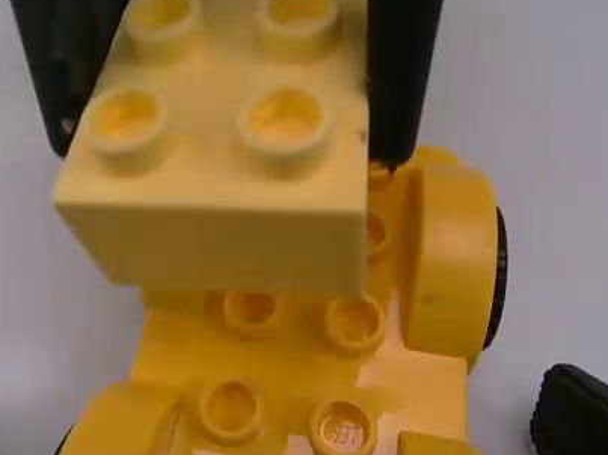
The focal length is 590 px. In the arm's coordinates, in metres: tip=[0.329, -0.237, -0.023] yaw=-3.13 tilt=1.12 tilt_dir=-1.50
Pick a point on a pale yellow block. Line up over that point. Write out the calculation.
Pale yellow block: pixel (210, 249)
Spot straight below the gripper: (255, 401)
Gap right in the image ≈ 0.000 m
Gap up in the image ≈ 0.003 m
Image right, in the arm's axes = (cos(yaw), sin(yaw)) = (cos(-3.13), sin(-3.13)) = (-1.000, -0.012)
Image up, in the arm's axes = (-sin(yaw), cos(yaw)) = (0.012, -1.000)
Move = gap right · image right + gap up · image up = 0.000 · (-1.000, -0.012) + 0.003 · (0.012, -1.000) = (0.000, -0.003) m
Goal = tip + move = (0.329, -0.237) + (0.000, -0.003) = (0.329, -0.240) m
Length of the move = √(0.000² + (-0.003)²) = 0.003 m
Lined up before moving (within 0.02 m)? 0.003 < 0.02, so yes
